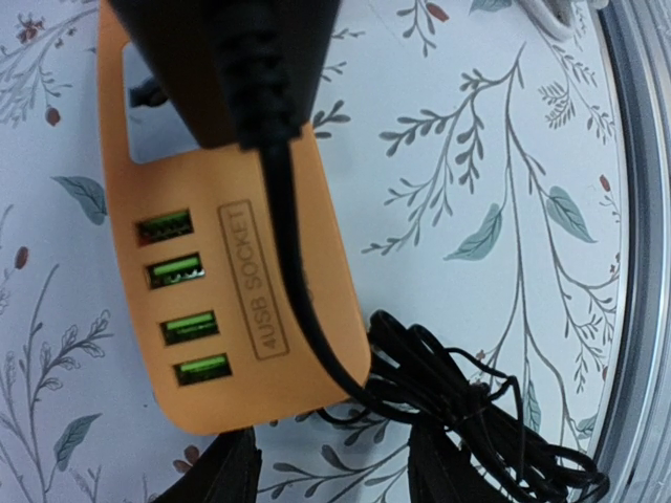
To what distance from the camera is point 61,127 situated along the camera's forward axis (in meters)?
0.093

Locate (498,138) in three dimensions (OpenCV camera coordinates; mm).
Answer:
(61, -39, 118)

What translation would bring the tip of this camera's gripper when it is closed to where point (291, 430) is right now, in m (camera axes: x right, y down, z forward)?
(-0.013, 0.005, 0.009)

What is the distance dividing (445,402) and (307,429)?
0.046 meters

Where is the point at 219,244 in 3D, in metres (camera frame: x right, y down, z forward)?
(-0.023, 0.000, 0.070)

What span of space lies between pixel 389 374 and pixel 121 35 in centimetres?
11.0

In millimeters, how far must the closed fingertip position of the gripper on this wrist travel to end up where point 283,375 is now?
35

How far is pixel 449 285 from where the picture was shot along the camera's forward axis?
0.366ft

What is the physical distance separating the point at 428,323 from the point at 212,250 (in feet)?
0.237

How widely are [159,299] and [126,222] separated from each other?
0.058 ft

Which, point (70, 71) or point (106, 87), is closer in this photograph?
point (106, 87)

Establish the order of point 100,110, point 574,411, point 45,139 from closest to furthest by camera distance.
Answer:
point 100,110, point 45,139, point 574,411

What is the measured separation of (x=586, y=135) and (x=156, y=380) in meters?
0.181

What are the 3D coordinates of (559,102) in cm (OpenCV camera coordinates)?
(9.8, -6.2, 12.5)

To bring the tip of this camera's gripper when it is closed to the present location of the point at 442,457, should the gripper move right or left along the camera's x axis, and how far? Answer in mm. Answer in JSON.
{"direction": "right", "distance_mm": 24}

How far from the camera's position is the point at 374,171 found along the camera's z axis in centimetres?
10.9

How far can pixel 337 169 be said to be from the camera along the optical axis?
0.107 meters

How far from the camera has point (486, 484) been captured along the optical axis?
0.056 metres

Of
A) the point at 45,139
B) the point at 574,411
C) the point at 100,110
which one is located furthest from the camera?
the point at 574,411

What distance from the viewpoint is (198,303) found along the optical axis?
69 millimetres

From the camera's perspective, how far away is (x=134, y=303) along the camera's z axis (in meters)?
0.066

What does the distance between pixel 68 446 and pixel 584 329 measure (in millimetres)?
204

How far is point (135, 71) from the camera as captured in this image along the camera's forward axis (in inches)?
2.68

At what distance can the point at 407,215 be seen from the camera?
0.110 meters

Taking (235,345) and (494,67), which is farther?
(494,67)

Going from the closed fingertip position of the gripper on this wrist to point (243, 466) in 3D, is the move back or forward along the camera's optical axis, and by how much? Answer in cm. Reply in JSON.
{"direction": "back", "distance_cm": 1.7}
